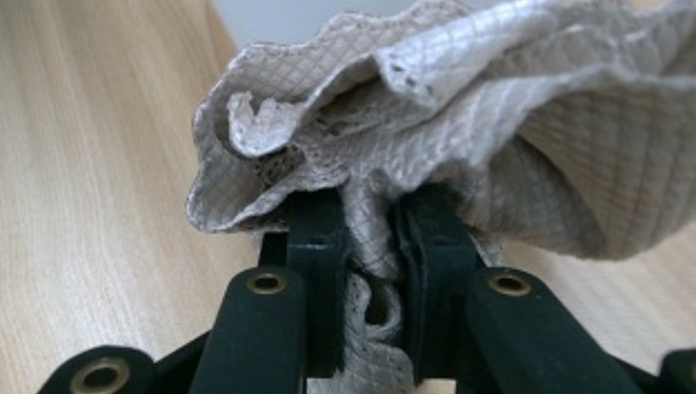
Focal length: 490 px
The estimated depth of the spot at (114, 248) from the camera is 164 millimeters.
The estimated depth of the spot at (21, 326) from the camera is 159 millimeters.
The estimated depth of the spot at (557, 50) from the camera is 78 millimeters.
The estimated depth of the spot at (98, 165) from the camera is 176 millimeters.
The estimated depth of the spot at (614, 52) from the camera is 76 millimeters.
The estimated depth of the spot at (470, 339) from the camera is 73 millimeters.
